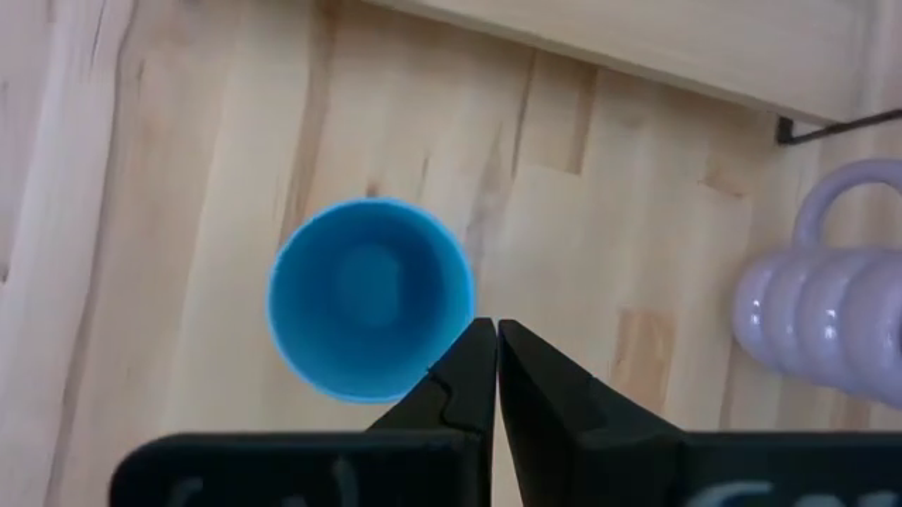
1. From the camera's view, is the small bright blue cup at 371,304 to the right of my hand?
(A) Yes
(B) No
B
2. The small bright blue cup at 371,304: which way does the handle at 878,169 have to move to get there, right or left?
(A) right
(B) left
B
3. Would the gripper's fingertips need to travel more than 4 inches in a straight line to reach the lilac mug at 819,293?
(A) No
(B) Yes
B
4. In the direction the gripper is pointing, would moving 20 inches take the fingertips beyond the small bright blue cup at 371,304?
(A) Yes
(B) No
A
